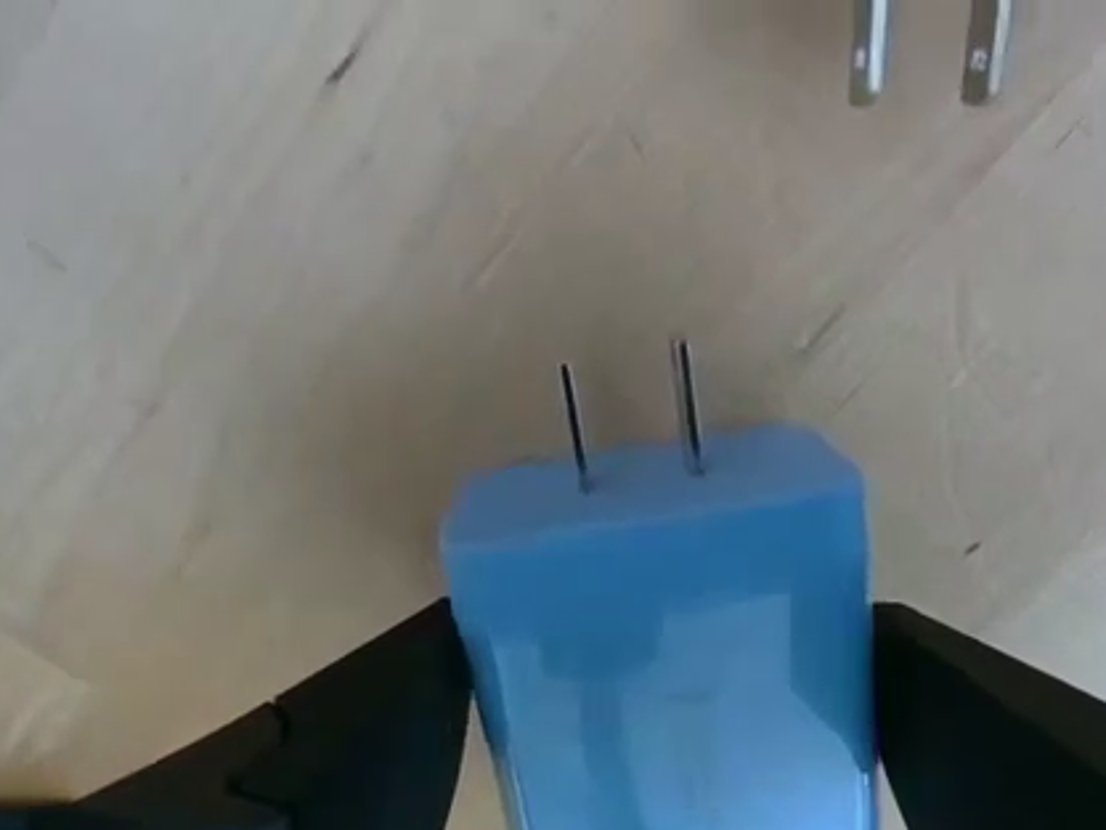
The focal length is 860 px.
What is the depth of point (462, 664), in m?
0.099
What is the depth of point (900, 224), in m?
0.103
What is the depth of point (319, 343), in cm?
10.3
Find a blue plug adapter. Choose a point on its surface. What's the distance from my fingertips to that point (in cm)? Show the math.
Where the fingertips would meet: at (665, 635), depth ~ 11.0 cm
Blue plug adapter: at (664, 674), depth ~ 9.1 cm
Forward = object depth - fingertip depth = 9.1 - 11.0 = -1.9 cm
Right of the fingertips ~ -0.2 cm
Down from the fingertips ~ 0.1 cm
Distance = sqrt(forward**2 + right**2 + down**2) = sqrt((-1.9)**2 + (-0.2)**2 + 0.1**2) = 1.9 cm
